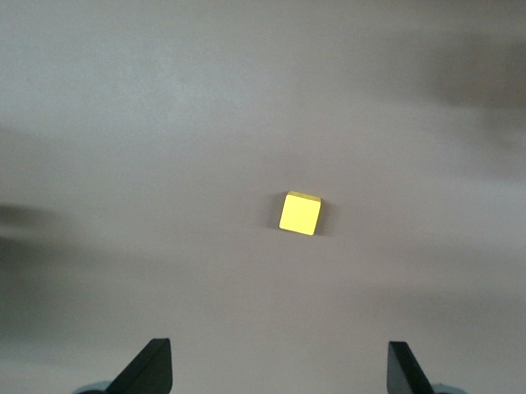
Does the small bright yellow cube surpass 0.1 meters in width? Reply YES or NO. NO.
